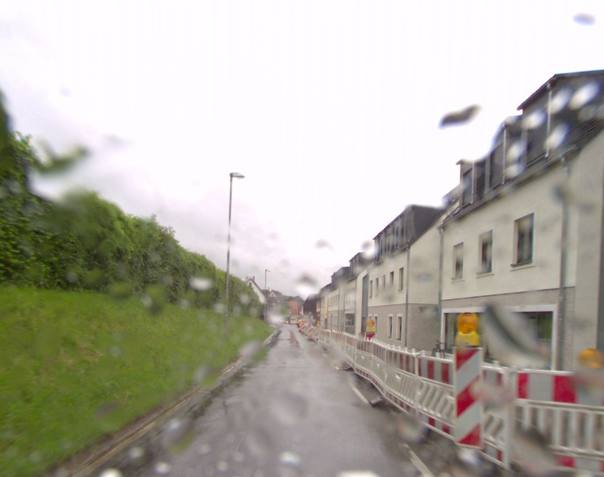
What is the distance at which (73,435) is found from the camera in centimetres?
466

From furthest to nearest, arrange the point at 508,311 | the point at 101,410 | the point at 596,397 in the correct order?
the point at 508,311 → the point at 101,410 → the point at 596,397

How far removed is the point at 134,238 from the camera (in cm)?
1686

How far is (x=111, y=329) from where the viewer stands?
31.4ft

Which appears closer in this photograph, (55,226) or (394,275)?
(55,226)

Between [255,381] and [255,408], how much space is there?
3.61 m

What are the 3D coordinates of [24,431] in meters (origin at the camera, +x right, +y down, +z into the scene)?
(-2.98, 2.01, 4.41)

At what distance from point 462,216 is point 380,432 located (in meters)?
14.2

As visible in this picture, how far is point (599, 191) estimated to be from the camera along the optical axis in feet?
37.7

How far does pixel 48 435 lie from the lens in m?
4.40

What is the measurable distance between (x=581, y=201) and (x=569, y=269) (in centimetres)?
154

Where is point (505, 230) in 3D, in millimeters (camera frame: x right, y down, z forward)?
(6126, -108, 15063)

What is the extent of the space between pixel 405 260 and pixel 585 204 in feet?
51.5

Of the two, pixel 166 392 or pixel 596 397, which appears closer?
pixel 596 397

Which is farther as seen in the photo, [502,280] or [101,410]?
[502,280]

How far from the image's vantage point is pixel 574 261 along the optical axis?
11360 millimetres

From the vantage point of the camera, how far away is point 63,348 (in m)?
7.07

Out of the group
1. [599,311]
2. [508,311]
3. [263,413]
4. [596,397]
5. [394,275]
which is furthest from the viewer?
[394,275]

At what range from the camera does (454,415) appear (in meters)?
4.80

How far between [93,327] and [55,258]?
3317 mm

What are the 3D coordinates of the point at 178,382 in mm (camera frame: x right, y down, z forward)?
(-2611, 2967, 9097)

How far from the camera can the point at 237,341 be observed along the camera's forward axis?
22336mm

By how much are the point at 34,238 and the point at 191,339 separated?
5952 millimetres
